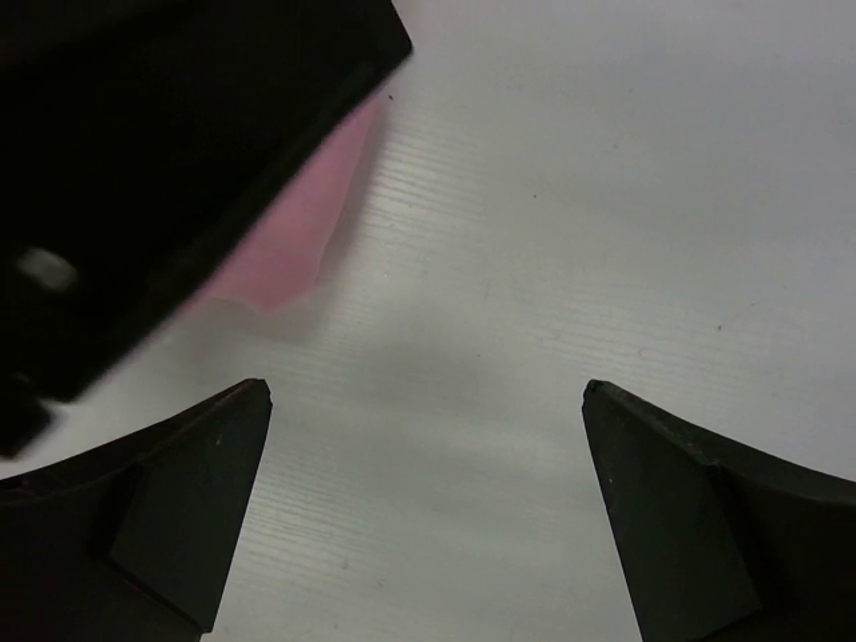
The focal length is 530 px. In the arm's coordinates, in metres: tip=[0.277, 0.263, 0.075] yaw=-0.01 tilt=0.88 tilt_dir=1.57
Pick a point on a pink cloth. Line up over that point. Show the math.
Pink cloth: at (274, 264)
Going straight down, the gripper lands at: (427, 370)
Error right in the picture ≈ -0.065 m
Error up in the picture ≈ 0.046 m
Picture right, in the arm's axes = (cos(yaw), sin(yaw)) = (cos(-0.01), sin(-0.01)) = (1.000, -0.010)
Picture up, in the arm's axes = (-sin(yaw), cos(yaw)) = (0.010, 1.000)
Move = error right × picture right + error up × picture up = -0.065 × (1.000, -0.010) + 0.046 × (0.010, 1.000) = (-0.065, 0.047) m
New position = tip + move = (0.277, 0.263) + (-0.065, 0.047) = (0.212, 0.310) m
Length of the move = √((-0.065)² + 0.047²) = 0.080 m
Already lined up (within 0.02 m)? 0.080 ≥ 0.02, so no
